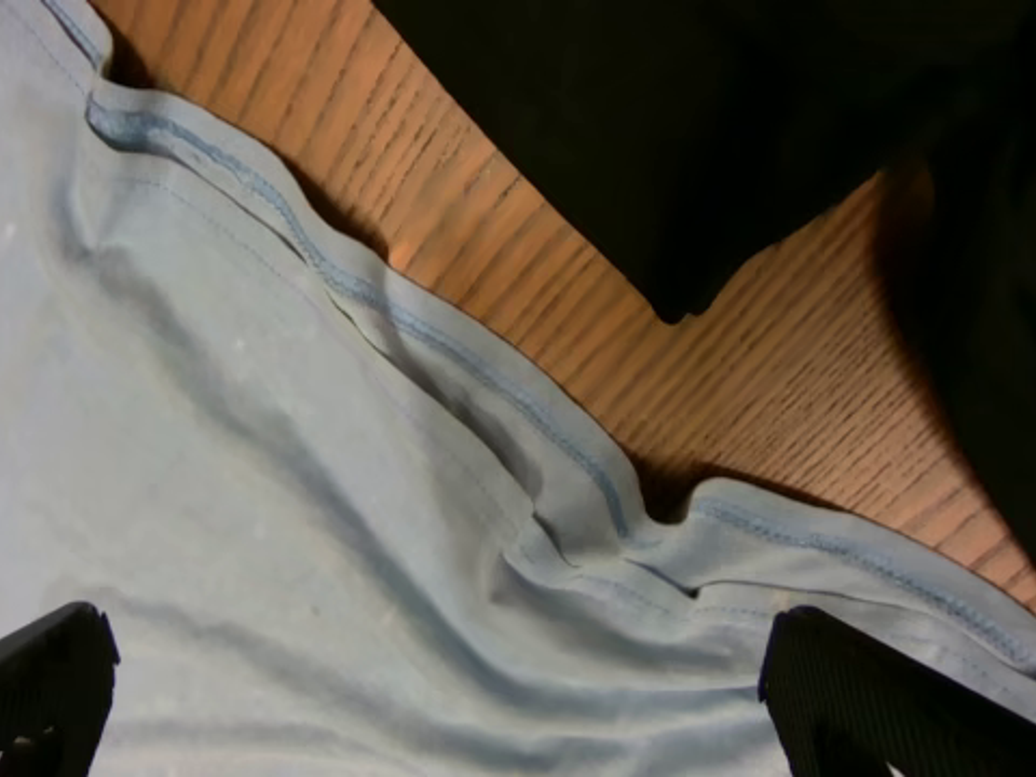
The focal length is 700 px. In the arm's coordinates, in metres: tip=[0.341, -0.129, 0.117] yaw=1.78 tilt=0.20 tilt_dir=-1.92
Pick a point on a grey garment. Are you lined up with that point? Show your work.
Grey garment: pixel (121, 400)
Where the gripper would land: (512, 374)
Gap right in the image ≈ -0.134 m
Gap up in the image ≈ -0.019 m
Image right, in the arm's axes = (cos(yaw), sin(yaw)) = (cos(1.78), sin(1.78)) = (-0.208, 0.978)
Image up, in the arm's axes = (-sin(yaw), cos(yaw)) = (-0.978, -0.208)
Move = gap right × image right + gap up × image up = -0.134 × (-0.208, 0.978) + (-0.019) × (-0.978, -0.208) = (0.046, -0.127) m
Goal = tip + move = (0.341, -0.129) + (0.046, -0.127) = (0.387, -0.256) m
Distance to move = √(0.046² + (-0.127)²) = 0.135 m
Lined up (within 0.02 m)? 0.135 ≥ 0.02, so no
